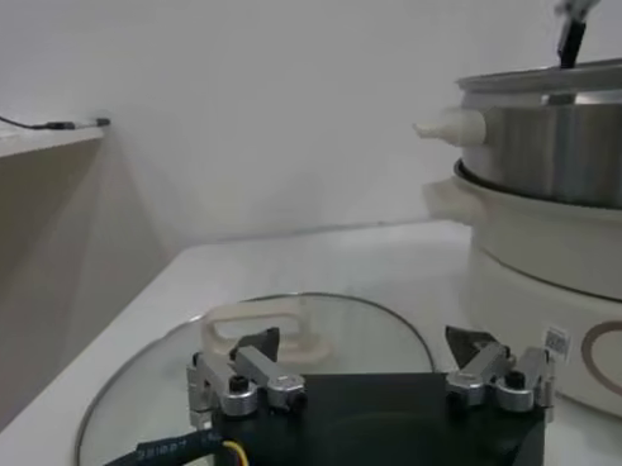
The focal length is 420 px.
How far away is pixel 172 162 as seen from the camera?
2.271 feet

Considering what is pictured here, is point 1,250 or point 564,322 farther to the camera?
point 1,250

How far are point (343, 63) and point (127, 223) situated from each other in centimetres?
44.8

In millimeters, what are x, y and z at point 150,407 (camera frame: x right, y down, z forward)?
(-130, 142, 346)

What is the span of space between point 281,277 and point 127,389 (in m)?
0.230

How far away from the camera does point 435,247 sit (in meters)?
0.572

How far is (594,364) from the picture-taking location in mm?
244

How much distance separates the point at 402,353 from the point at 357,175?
0.368 meters

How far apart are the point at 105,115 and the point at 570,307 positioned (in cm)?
68.8

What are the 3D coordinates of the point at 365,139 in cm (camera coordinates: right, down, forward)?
(8.6, -14.5, 64.8)

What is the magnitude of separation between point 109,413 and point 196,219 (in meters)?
0.411

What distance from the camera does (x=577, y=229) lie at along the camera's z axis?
0.754 feet

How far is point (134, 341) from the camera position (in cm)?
45.4

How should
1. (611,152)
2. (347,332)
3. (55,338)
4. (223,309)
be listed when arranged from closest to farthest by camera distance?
(611,152) → (223,309) → (347,332) → (55,338)

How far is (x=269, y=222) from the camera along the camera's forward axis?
0.710 m

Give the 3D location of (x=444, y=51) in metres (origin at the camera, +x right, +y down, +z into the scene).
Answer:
(0.194, -0.264, 0.592)

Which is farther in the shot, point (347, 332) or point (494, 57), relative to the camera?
point (494, 57)

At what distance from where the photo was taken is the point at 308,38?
608mm

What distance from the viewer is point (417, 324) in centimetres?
40.2

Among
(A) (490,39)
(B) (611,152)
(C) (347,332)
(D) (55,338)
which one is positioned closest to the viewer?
(B) (611,152)

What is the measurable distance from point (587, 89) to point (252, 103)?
0.516 meters

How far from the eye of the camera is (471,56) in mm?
589
